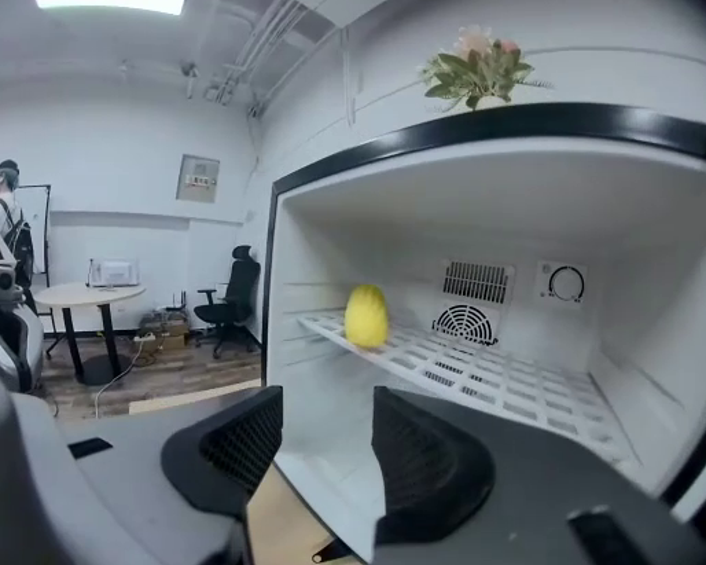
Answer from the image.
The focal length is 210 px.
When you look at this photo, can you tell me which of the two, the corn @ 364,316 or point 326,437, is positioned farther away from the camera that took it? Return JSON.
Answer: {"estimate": "point 326,437"}
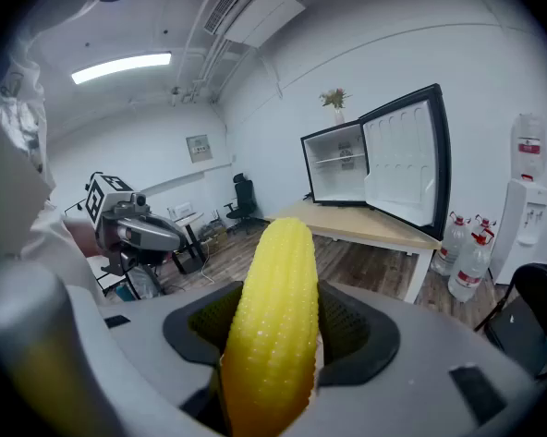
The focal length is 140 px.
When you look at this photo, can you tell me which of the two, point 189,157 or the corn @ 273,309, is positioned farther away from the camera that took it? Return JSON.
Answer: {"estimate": "point 189,157"}
